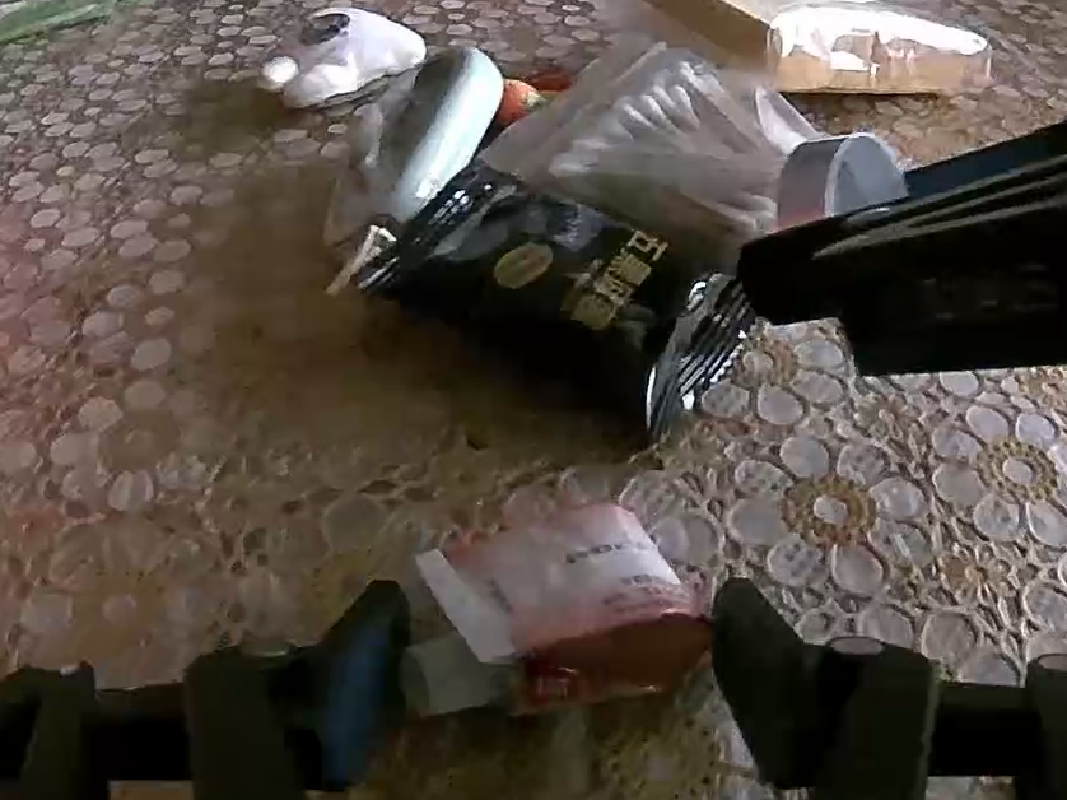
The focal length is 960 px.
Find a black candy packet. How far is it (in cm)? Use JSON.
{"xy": [586, 300], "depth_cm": 20.3}
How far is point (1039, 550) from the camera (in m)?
0.183
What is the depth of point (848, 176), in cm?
20.0
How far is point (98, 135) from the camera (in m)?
0.312
